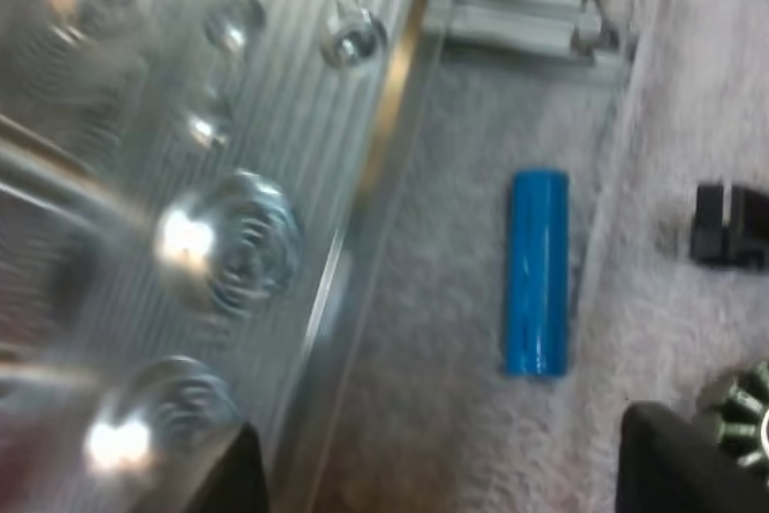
Prompt: Compute the real length of the blue cylinder near (536, 335). Answer in millimetres. No need to be exact. Write numbers in words.
Response: Sixty-two millimetres

Prompt: Give your best guess for how wide the blue cylinder near (536, 335) is. Answer in millimetres. No need to be exact. Write numbers in words.
Response: Seventeen millimetres

Prompt: how far the green toothed gear near (760, 411) from the blue cylinder near (536, 335)
Answer in millimetres. No need to be exact. Write numbers in words.
Response: Sixty-three millimetres

Prompt: the blue cylinder near (536, 335) vs the green toothed gear near (760, 411), which is further away
Response: The blue cylinder

